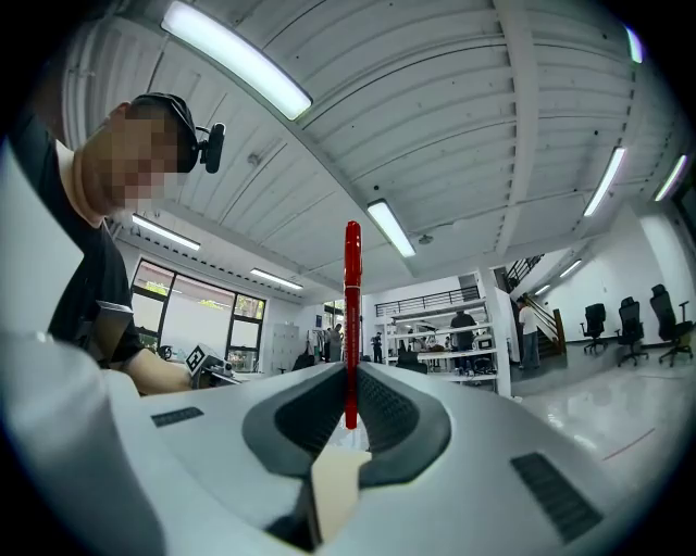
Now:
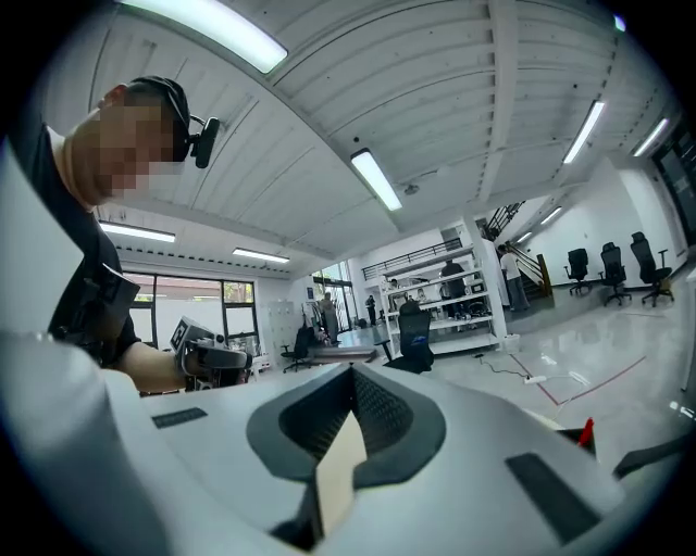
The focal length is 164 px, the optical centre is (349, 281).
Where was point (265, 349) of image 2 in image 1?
[262, 367]
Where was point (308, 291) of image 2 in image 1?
[317, 319]
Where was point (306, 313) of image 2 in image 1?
[310, 340]
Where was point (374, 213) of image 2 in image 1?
[388, 257]
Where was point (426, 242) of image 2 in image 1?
[442, 287]
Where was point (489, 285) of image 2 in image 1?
[499, 341]
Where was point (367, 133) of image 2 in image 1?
[386, 182]
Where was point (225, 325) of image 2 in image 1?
[229, 335]
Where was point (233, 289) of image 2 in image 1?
[246, 302]
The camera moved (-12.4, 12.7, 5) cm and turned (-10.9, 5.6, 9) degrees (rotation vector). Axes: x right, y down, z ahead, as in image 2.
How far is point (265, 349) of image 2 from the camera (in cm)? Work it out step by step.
In image 1: (262, 367)
Lens distortion: too large to triangulate
Depth ≈ 393.5 cm
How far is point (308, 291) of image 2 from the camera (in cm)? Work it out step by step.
In image 1: (317, 319)
Lens distortion: small
Without the rotation = (317, 319) rotated by (10.9, -5.6, -9) degrees = (305, 293)
Disparity in x = 305 - 308 = -3 px, too small to triangulate
Depth ≈ 560.0 cm
